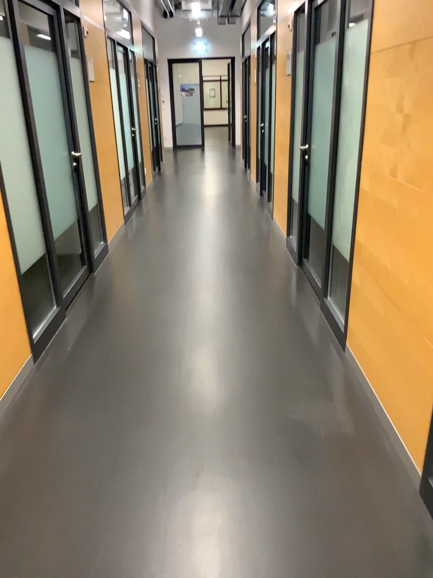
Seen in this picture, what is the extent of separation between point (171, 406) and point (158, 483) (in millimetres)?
501

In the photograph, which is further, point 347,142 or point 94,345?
point 94,345

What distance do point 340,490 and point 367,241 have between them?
1.13 meters

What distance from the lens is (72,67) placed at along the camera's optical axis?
4.06 meters

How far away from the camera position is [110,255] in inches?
183

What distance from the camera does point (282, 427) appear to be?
7.16ft

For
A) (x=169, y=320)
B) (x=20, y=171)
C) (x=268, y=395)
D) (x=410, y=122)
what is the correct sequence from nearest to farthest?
(x=410, y=122)
(x=268, y=395)
(x=20, y=171)
(x=169, y=320)

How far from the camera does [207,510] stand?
1.75 metres

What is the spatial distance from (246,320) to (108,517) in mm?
1729

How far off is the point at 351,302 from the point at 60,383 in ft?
5.37

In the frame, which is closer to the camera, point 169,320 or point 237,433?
point 237,433

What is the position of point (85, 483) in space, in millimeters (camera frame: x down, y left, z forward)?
(791, 513, 1896)

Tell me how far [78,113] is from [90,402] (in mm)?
2734

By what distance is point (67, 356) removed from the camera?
2.85 meters

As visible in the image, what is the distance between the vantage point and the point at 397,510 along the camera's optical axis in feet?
5.68

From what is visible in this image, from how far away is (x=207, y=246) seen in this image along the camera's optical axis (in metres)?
4.82

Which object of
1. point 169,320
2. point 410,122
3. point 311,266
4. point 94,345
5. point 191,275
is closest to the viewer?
point 410,122

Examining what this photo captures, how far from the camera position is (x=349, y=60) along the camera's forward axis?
102 inches

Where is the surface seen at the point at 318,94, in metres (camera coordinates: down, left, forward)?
(-1.22, -0.67, 3.13)

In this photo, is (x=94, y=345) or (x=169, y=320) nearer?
(x=94, y=345)

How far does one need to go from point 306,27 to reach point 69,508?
3297 mm

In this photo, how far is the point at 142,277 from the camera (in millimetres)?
4074

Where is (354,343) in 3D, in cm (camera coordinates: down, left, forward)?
(33, -76, 262)
